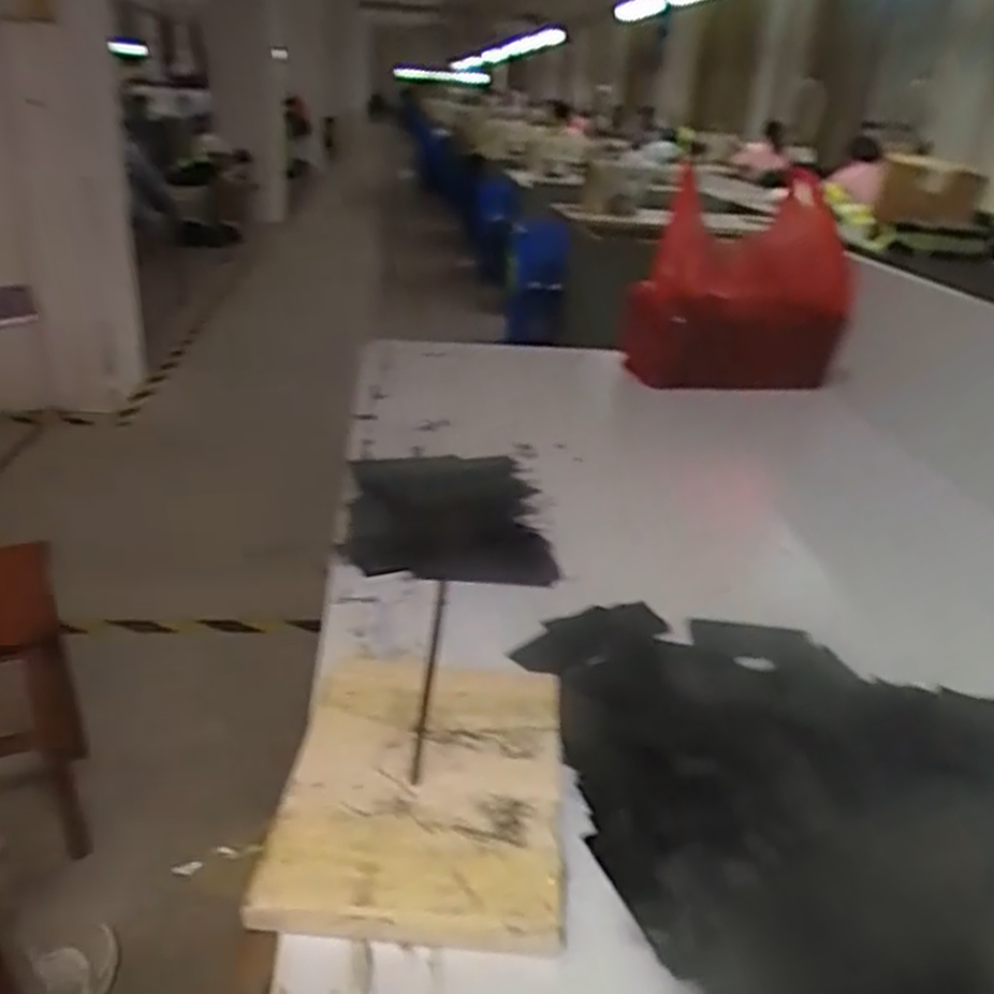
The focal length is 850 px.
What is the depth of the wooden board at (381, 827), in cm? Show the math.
Edges: (244, 893), (564, 891)
Actual size ≈ 22.7 cm
Apparent size = √((564 - 244)² + (893 - 891)²) = 320 px
Distance = focal length × actual size / apparent size = 850 × 22.7 / 320 = 60.3 cm
